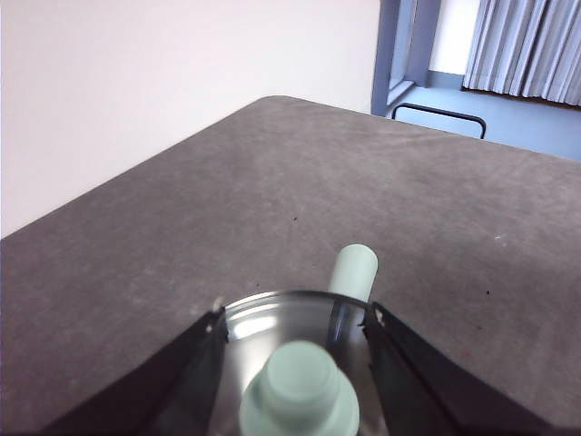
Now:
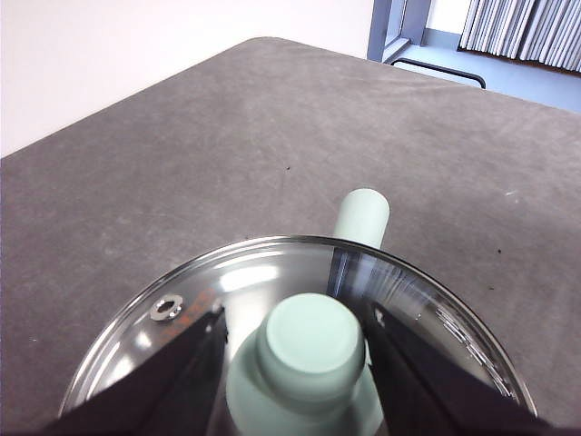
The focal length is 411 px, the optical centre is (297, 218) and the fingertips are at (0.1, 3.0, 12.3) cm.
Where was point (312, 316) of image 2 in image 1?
[301, 359]
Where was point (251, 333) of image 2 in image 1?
[258, 373]
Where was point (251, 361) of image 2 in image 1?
[258, 394]
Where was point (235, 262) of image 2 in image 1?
[246, 313]
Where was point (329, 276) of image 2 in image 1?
[329, 323]
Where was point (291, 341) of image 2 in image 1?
[285, 377]
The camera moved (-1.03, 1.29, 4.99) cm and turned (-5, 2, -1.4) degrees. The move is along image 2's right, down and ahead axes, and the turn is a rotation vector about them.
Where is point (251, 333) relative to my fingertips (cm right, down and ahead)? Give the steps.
In image 1: (258, 373)
Lens distortion: small, but there's too little parallax to triangulate reliably
Depth by eye ≈ 13.2 cm
Right of the camera = (x - centre x) × depth / focal length = (251 - 297) × 13.2 / 411 = -1.5 cm
Down from the camera = (y - centre y) × depth / focal length = (333 - 218) × 13.2 / 411 = 3.7 cm
From the fingertips = (right, down, depth) - fingertips = (-1.5, 3.7, 13.2) - (0.1, 3.0, 12.3) = (-1.6, 0.7, 0.9) cm
Would closing now pinch that exact spot? maybe
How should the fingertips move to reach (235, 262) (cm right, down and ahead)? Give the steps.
In image 1: (246, 313)
Lens distortion: small
Corrected for the turn = (246, 313) rotated by (5, -2, 1.4) degrees = (230, 275)
Parallax in y = 275 - 262 = 13 px
Pixels from centre = 275 - 218 = 57 px
Depth = (focal length × move down - pixels from centre × move ahead) / parallax = (411 × 1.29 - 57 × 4.99) / 13 = (530.19 - 284.43) / 13 = 245.76 / 13 = 18.9 cm
Right of the camera = (x - centre x) × depth / focal length = (235 - 297) × 18.9 / 411 = -2.9 cm
Down from the camera = (y - centre y) × depth / focal length = (262 - 218) × 18.9 / 411 = 2.0 cm
From the fingertips = (right, down, depth) - fingertips = (-2.9, 2.0, 18.9) - (0.1, 3.0, 12.3) = (-3.0, -1.0, 6.6) cm
Would closing now pinch that exact spot? no
